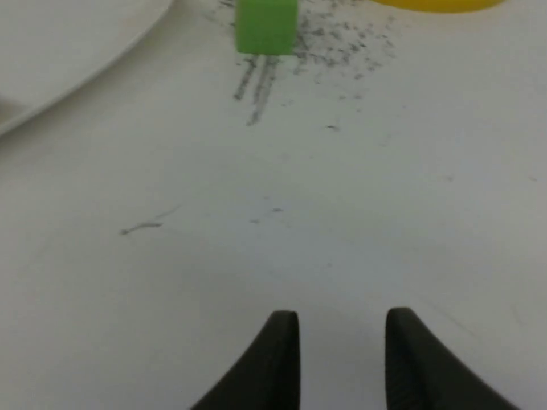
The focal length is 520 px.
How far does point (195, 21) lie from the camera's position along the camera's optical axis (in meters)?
0.344

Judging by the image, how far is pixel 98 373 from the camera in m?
0.199

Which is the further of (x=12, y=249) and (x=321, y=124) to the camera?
(x=321, y=124)

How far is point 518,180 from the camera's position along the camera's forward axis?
290mm

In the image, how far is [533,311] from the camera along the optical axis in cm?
23.7

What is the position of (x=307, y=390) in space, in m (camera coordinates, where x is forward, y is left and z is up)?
(0.203, -0.013, -0.074)

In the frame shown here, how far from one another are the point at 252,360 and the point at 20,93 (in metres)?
0.241

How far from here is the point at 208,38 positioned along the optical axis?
0.335m

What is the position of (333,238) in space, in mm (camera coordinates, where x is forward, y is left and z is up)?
(250, -29, -16)

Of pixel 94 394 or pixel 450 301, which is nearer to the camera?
pixel 94 394

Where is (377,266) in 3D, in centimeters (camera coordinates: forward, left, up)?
(24.3, -5.0, -3.0)

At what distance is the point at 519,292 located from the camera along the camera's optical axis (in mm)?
243

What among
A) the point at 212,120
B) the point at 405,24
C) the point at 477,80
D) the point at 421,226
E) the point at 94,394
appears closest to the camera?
the point at 94,394

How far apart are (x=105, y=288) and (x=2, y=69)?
0.145 metres

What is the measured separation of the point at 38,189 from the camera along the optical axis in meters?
0.248

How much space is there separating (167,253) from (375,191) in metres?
0.112

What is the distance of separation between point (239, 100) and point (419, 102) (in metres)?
0.114

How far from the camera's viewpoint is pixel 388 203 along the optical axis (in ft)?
0.880

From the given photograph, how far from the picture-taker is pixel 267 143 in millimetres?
285

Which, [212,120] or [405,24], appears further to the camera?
[405,24]

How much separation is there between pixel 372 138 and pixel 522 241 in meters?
0.100

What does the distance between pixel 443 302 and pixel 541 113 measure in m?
0.174

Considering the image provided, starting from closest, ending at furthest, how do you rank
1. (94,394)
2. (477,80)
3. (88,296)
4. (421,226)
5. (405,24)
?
(94,394) → (88,296) → (421,226) → (477,80) → (405,24)
